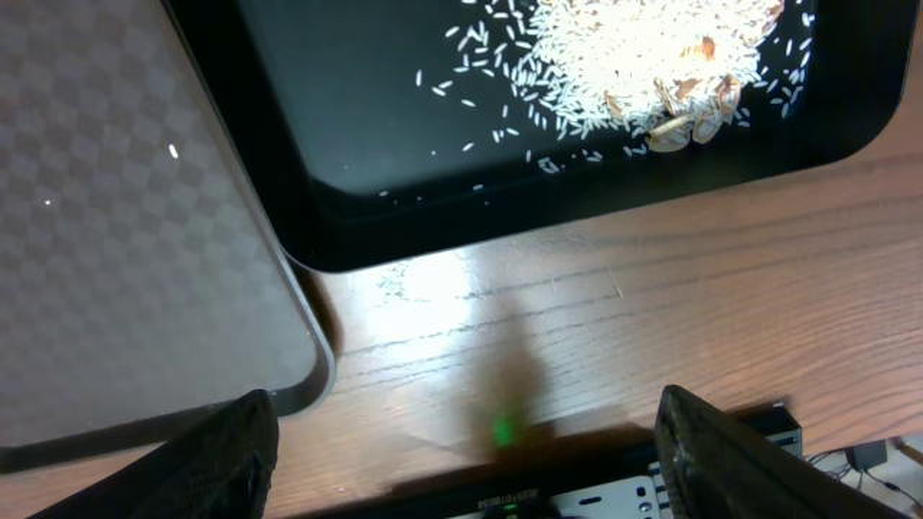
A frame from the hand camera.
The distance from the gripper fingertips to the black tray seen at [309, 64] is what?
A: 42.8 centimeters
B: 64.5 centimeters
C: 28.4 centimeters
D: 18.8 centimeters
D
